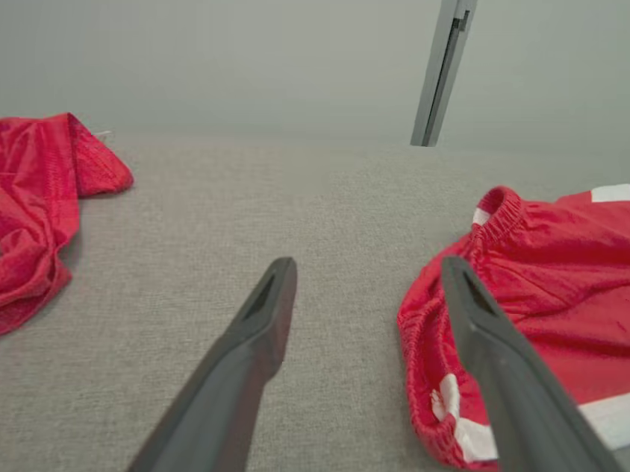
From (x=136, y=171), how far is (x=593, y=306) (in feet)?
1.27

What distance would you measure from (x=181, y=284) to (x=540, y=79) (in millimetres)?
790

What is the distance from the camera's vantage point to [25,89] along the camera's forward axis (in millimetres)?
653

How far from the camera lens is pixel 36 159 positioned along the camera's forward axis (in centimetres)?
29.1

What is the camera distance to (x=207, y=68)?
65.2 centimetres

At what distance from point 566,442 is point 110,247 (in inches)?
11.17

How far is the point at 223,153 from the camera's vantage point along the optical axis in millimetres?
401

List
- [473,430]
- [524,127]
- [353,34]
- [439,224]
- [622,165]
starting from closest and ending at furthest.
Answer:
[473,430] < [439,224] < [622,165] < [353,34] < [524,127]

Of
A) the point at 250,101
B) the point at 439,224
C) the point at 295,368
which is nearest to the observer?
the point at 295,368

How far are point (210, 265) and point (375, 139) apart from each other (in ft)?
1.88

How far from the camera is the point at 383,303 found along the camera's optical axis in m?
0.24

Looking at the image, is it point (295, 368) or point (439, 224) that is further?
point (439, 224)

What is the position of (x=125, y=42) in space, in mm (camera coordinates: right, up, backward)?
(-292, 303, -619)

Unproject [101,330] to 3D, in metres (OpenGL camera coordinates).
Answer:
(-0.116, -0.052, -0.220)

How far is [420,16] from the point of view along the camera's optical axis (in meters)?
0.62

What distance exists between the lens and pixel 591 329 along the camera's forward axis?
0.20 metres

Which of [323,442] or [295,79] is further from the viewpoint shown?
[295,79]

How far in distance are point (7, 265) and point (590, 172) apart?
1.878ft

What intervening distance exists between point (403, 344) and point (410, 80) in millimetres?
616

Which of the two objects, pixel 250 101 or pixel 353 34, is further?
pixel 250 101

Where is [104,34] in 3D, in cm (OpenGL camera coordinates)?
(-32.1, 31.0, -61.1)

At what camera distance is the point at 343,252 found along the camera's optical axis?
273 mm

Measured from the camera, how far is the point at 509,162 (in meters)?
0.44
